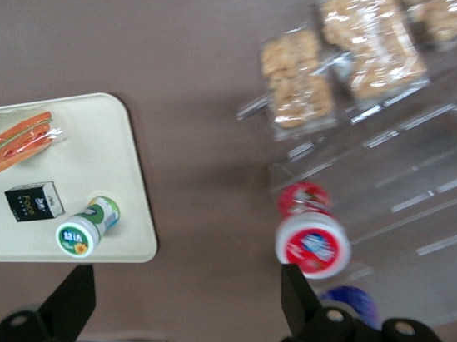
What distance is the gum at (86,226) from the camera at? Answer: Somewhere near 407 mm.
The tray at (120,173) right of the gripper? Reply YES or NO. Answer: NO
